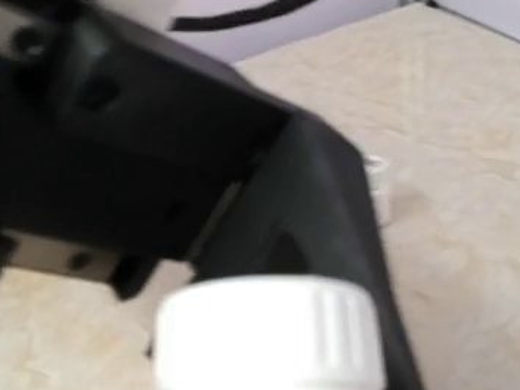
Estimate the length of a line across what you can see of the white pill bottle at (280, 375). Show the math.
Real size: about 2.8 cm
Opposite edges: (155, 375), (383, 375)
Size in the image = 383 - 155 = 228 px
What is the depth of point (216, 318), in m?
0.086
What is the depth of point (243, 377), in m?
0.082
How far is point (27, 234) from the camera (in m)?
0.154
